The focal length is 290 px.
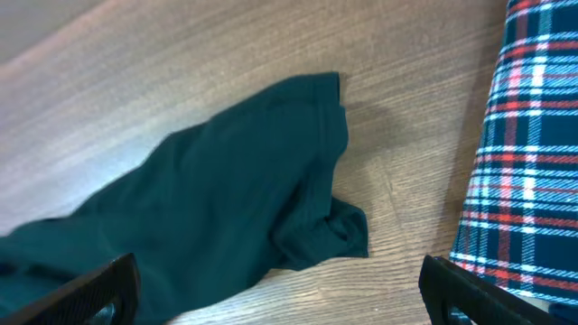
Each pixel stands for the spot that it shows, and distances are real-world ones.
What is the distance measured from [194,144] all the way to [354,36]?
0.558ft

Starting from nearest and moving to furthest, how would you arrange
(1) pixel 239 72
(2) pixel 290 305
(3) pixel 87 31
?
(2) pixel 290 305
(1) pixel 239 72
(3) pixel 87 31

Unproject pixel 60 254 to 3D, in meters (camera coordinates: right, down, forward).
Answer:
(-0.239, 0.098, 0.308)

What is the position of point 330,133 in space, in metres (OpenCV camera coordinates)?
(0.035, -0.022, 0.230)

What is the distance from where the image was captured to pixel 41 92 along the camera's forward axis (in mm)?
362

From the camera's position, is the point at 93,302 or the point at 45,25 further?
the point at 45,25

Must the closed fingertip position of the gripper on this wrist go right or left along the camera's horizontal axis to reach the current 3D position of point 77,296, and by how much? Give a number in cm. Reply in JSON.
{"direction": "left", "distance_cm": 4.7}

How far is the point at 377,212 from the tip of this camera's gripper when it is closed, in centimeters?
15.7

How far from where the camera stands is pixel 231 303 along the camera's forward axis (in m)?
0.261

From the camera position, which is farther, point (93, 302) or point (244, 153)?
point (244, 153)

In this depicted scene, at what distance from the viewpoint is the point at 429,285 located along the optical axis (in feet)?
0.297

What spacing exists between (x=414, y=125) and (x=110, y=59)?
0.332 m

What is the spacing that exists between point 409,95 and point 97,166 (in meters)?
0.326

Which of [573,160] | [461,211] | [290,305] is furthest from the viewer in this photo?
[290,305]

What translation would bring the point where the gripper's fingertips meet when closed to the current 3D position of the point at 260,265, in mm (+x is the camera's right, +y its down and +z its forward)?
(-21, 52, 150)

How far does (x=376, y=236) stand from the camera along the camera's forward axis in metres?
0.232

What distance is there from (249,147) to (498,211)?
18.0 centimetres

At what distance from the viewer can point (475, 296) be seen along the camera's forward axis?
2.75 inches

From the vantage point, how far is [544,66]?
0.186 meters

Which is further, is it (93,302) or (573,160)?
(573,160)

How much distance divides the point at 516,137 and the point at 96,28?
1.412 ft

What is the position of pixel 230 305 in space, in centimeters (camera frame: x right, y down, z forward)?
(-4.9, 12.9, 26.1)

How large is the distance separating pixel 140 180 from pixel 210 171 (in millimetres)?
86

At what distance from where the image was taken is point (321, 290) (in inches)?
9.43

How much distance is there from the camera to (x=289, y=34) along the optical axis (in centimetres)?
27.1

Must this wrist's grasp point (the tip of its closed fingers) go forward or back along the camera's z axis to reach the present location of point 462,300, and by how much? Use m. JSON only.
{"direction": "back", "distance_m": 0.020}

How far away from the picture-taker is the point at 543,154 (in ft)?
0.587
